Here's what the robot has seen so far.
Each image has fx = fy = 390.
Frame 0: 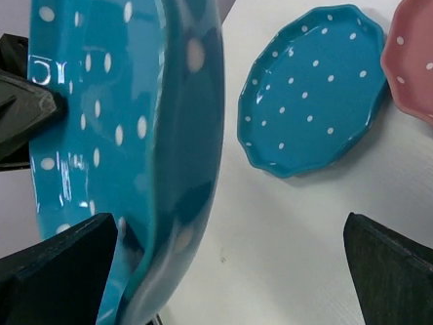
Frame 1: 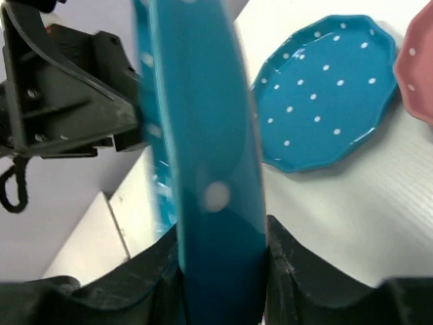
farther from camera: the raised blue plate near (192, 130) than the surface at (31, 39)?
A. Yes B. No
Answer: B
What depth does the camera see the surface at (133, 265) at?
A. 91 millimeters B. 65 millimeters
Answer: A
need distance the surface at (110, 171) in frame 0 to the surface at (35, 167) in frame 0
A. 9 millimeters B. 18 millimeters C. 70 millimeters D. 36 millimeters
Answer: C
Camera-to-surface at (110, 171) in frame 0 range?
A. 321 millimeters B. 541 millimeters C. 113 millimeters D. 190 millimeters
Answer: D
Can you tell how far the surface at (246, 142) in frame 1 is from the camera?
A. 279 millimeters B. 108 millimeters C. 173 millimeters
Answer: B
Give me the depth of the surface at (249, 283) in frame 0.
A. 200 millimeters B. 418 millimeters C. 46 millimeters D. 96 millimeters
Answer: B
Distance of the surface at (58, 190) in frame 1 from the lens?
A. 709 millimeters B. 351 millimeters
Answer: A
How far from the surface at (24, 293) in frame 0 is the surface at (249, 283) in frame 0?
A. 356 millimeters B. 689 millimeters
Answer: A
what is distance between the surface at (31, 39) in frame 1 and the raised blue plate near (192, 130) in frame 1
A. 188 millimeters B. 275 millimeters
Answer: A
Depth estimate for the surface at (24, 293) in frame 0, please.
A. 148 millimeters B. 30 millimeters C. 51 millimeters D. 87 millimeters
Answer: D
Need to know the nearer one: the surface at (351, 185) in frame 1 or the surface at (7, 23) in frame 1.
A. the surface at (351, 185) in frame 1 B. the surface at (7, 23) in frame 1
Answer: B
